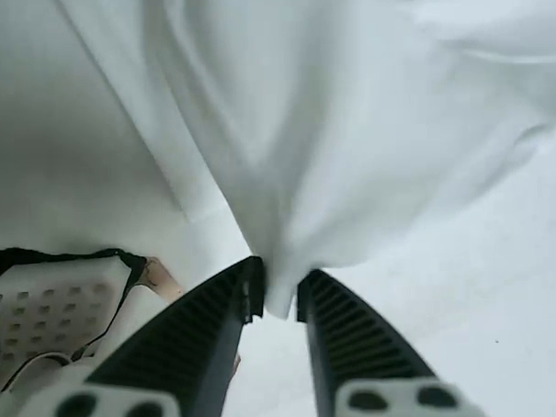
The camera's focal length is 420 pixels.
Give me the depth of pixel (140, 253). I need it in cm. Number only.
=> 17.9
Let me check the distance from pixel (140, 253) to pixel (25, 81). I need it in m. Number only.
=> 0.078
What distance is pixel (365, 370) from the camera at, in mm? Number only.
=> 87
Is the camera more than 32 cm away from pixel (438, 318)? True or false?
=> False
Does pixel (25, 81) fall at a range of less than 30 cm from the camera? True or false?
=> True
